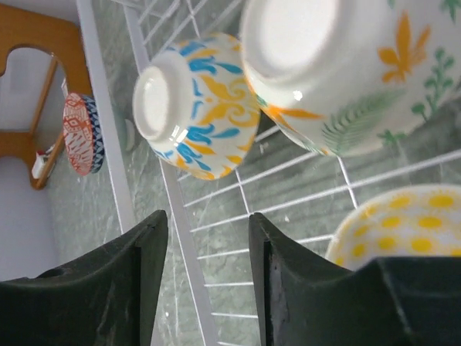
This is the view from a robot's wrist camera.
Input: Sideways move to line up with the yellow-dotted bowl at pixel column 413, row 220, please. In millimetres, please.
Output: About 85 millimetres to the right.
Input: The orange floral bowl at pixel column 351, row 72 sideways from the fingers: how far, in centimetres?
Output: Looks like 5.9 centimetres to the right.
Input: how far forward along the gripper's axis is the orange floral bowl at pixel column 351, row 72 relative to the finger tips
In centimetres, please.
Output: That'd be 3.4 centimetres.
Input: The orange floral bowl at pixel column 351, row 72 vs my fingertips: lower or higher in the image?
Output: In the image, the orange floral bowl at pixel column 351, row 72 appears higher than the fingertips.
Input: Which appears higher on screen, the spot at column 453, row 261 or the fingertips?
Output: In the image, the fingertips appear higher than the spot at column 453, row 261.
